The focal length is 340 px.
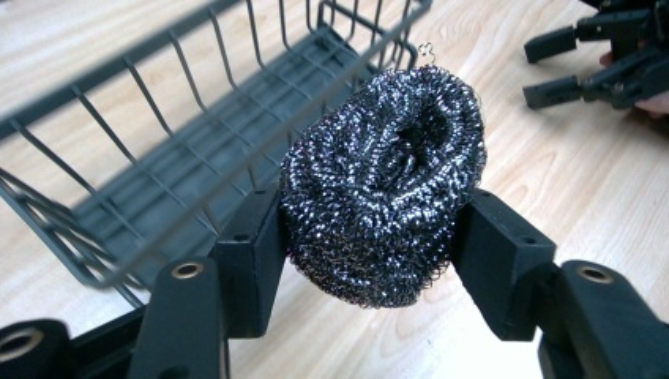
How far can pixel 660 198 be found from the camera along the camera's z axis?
0.270 m

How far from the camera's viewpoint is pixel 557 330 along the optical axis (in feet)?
0.211

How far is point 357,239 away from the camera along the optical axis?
7.9cm

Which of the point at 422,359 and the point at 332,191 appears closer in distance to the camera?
the point at 332,191

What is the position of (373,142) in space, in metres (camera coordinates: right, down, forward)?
(0.010, -0.012, 0.089)

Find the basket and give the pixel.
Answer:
[158, 142]

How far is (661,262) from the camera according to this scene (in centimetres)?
24.2

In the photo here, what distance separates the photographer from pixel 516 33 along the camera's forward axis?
358 millimetres

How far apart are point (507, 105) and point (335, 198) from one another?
0.283m

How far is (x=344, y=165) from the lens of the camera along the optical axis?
0.087m

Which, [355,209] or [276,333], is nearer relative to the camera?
[355,209]

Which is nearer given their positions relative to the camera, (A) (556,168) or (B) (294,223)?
(B) (294,223)

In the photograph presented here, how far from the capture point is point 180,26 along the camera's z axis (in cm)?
18.2

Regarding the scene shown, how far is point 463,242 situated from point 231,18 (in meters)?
0.337

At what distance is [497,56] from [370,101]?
308mm

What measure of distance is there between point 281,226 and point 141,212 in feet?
0.487

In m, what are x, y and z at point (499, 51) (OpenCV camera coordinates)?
(0.168, -0.139, 0.342)

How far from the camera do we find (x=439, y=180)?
82 millimetres
